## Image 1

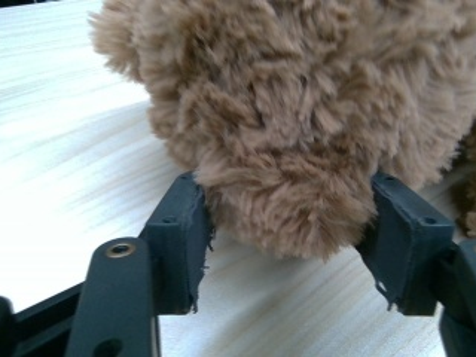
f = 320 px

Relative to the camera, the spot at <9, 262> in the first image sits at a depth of 142 mm.
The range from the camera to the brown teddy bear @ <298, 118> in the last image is 77 mm.
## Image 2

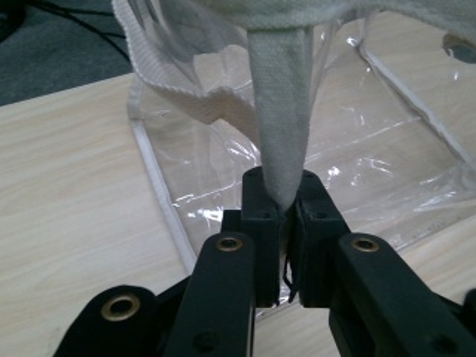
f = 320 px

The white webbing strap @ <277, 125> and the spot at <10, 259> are 253 mm apart.
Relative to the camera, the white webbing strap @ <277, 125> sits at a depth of 80 mm.
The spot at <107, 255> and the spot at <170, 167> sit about 84 mm from each other.
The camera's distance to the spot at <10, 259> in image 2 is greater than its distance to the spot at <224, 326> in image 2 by 193 mm.
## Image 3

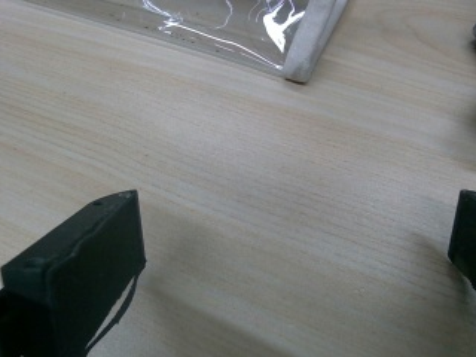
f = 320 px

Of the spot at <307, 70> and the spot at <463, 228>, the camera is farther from the spot at <307, 70>.
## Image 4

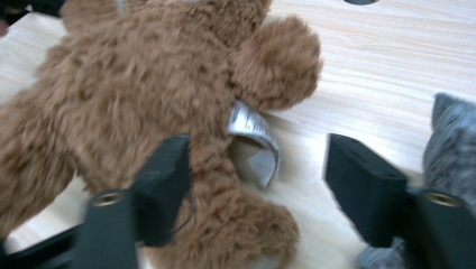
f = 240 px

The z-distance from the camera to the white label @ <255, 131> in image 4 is 184 mm.
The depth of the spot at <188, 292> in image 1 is 75 mm.
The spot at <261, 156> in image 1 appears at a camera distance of 81 mm.
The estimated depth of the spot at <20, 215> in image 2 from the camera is 261 mm.
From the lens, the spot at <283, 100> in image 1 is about 77 mm away.
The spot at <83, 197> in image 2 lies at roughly 266 mm from the camera.
